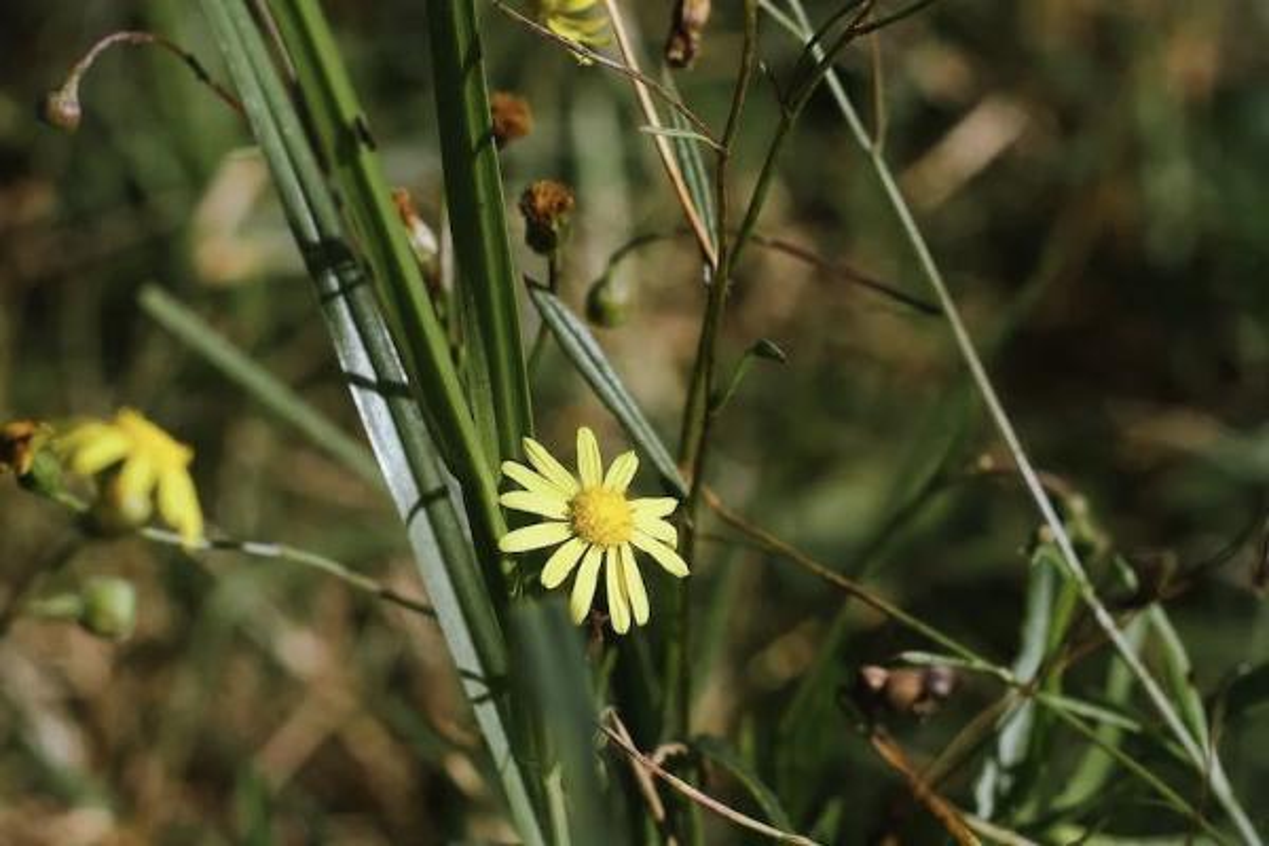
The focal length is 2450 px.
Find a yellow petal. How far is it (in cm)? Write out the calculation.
Location: (616, 593)
Edges: (610, 546), (622, 633)
Span in the image = sqrt((622 - 610)**2 + (633 - 546)**2) = 88 px
Real span ~ 1.0 cm
Distance from the camera = focal length * real span / span in the image = 2450 * 1.0 / 88 = 27.8 cm
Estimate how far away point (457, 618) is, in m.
0.284
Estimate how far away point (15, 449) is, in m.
0.299
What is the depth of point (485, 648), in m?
0.284
